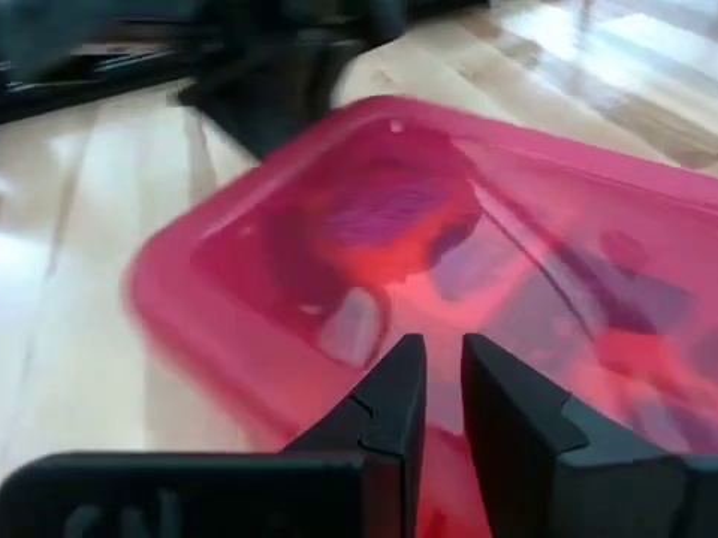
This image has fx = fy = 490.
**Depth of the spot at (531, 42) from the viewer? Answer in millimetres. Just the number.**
330

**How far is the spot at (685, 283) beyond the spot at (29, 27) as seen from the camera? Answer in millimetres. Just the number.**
34

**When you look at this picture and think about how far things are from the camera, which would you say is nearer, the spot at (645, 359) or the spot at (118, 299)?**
spot at (645, 359)

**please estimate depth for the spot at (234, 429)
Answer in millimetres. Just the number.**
165

